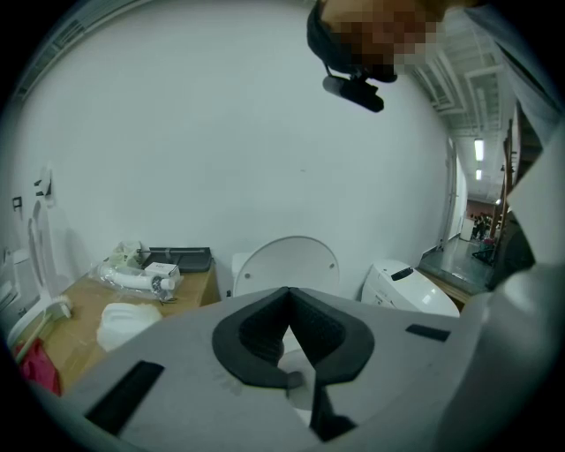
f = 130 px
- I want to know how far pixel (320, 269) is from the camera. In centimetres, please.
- 41.8 centimetres.
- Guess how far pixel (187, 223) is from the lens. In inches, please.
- 18.4 inches.
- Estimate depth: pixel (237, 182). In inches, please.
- 19.2 inches.
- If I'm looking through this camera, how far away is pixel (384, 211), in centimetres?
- 75.3 centimetres.
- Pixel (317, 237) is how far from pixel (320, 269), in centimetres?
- 24.2 centimetres.
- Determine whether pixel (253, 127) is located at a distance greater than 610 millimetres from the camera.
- No.
